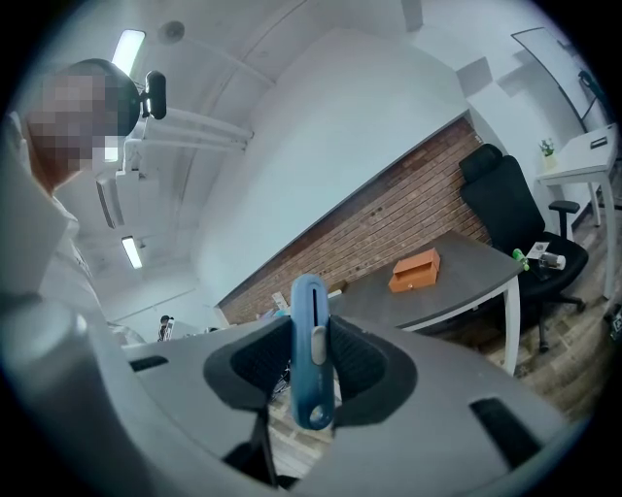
| farther target (the spot at pixel (x=432, y=192), the spot at pixel (x=232, y=254)) | The spot at pixel (x=232, y=254). |
| farther object (the spot at pixel (x=236, y=238) | the spot at pixel (x=350, y=230)) | The spot at pixel (x=236, y=238). |
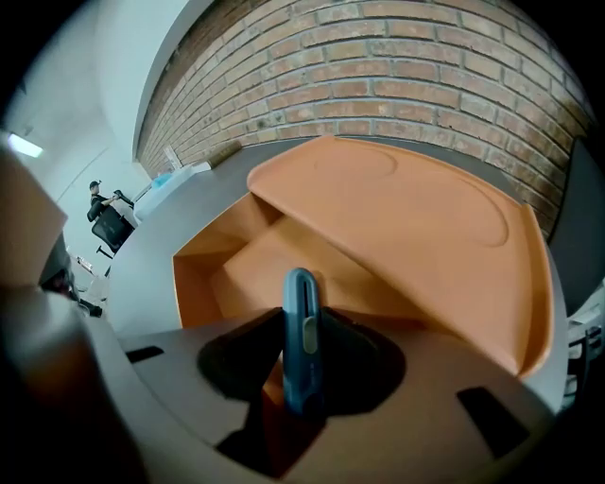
| farther target (the spot at pixel (x=304, y=287), the spot at pixel (x=322, y=243)) | The spot at pixel (x=322, y=243). |
| farther object (the spot at pixel (x=391, y=148) | the spot at pixel (x=409, y=247)) | The spot at pixel (x=391, y=148). |
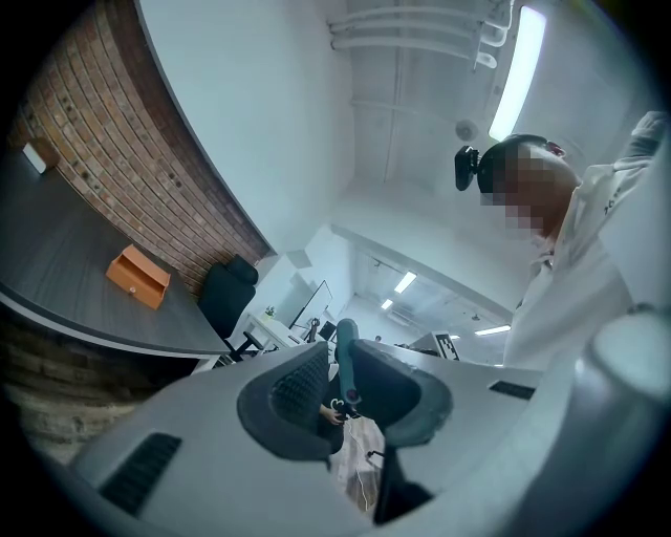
| farther target (the spot at pixel (x=276, y=291), the spot at pixel (x=355, y=169)) | The spot at pixel (x=355, y=169). |
